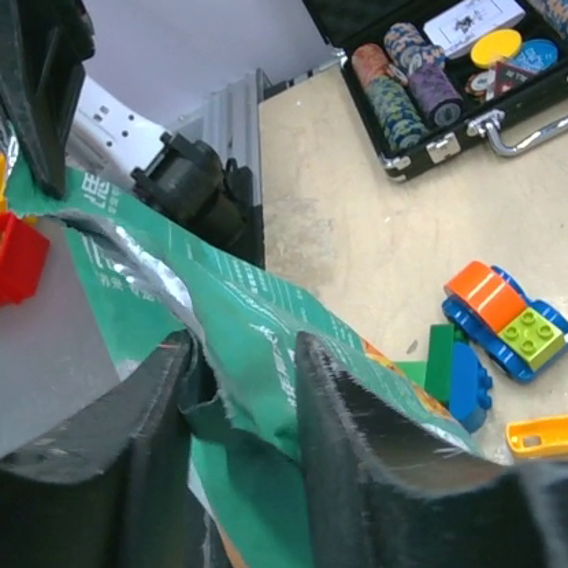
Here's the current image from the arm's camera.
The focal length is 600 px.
Set the gripper width for the toy car seen at (x=516, y=326): how wide is it? -> ~5.0 cm
Depth to the toy car seen at (x=516, y=326), please. -> ~43.4 cm
I need the length of the toy car seen at (x=516, y=326). -> ~9.2 cm
